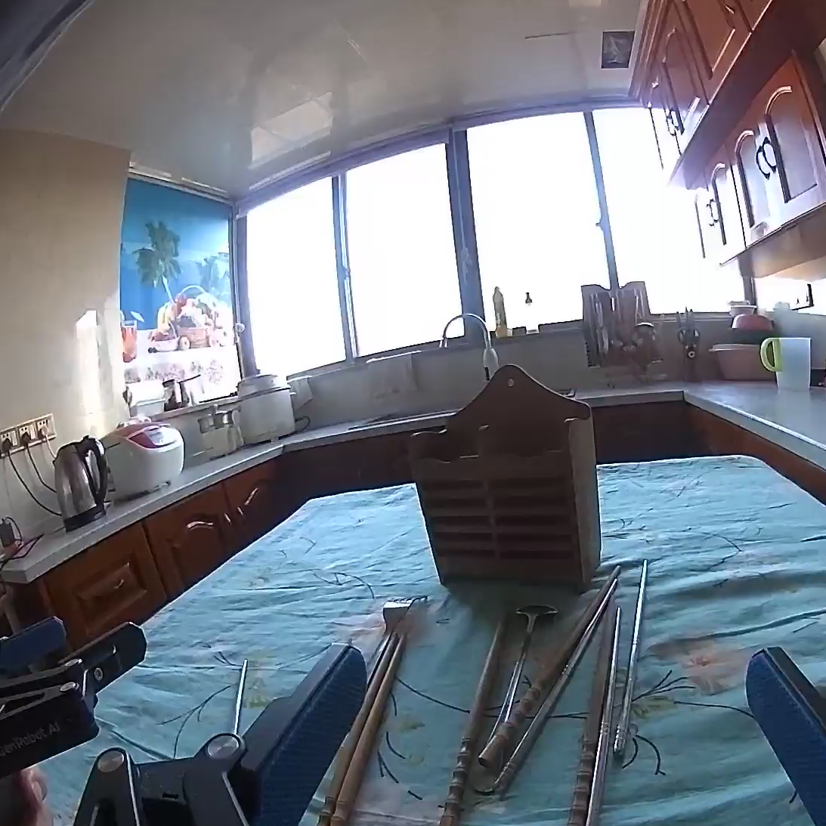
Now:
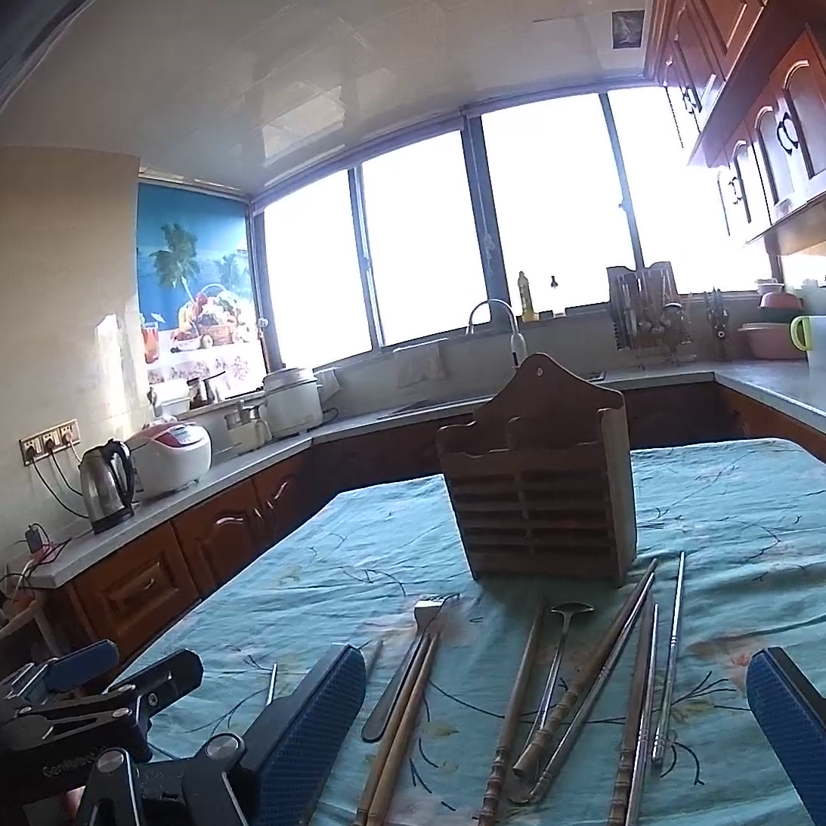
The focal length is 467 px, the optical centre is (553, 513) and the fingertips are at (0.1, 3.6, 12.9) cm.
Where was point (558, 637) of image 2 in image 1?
[522, 637]
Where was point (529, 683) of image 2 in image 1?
[494, 680]
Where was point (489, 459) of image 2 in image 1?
[459, 465]
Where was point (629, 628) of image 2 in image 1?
[591, 629]
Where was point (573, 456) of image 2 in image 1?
[540, 464]
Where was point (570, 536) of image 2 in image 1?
[535, 541]
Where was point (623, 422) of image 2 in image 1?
[589, 433]
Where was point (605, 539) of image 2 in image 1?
[569, 544]
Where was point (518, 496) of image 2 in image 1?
[486, 503]
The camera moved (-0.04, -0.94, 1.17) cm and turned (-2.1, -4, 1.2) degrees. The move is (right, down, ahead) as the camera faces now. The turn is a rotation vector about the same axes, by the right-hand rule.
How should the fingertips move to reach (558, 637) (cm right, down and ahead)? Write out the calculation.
Same point in image 1: (522, 637)
Lens distortion: small
With the camera's turn undone = (522, 637) rotated by (2.1, 4, -1.2) degrees = (557, 619)
Disparity in y = 619 - 637 = -18 px
Pixels from centre = 619 - 513 = 106 px
Depth = (focal length * move down - pixels from centre * move ahead) / disparity = (467 * (-0.94) - 106 * 1.17) / (-18) = (-438.98 - 124.02) / (-18) = -563 / (-18) = 31.3 cm
Right of the camera ≈ 0.3 cm
Down from the camera ≈ 8.5 cm
From the fingertips = (right, down, depth) - fingertips = (0.3, 8.5, 31.3) - (0.1, 3.6, 12.9) = (0.2, 4.9, 18.4) cm
If I closed now, would that point be between the fingertips? no
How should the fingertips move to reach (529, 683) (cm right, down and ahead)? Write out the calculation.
Same point in image 1: (494, 680)
Lens distortion: small
With the camera's turn undone = (494, 680) rotated by (2.1, 4, -1.2) degrees = (531, 661)
Disparity in y = 661 - 683 = -22 px
Pixels from centre = 661 - 513 = 148 px
Depth = (focal length * move down - pixels from centre * move ahead) / disparity = (467 * (-0.94) - 148 * 1.17) / (-22) = (-438.98 - 173.16) / (-22) = -612.14 / (-22) = 27.8 cm
Right of the camera ≈ -1.5 cm
Down from the camera ≈ 10.6 cm
From the fingertips = (right, down, depth) - fingertips = (-1.5, 10.6, 27.8) - (0.1, 3.6, 12.9) = (-1.6, 7.0, 14.9) cm
If I closed now, would that point be between the fingertips? no
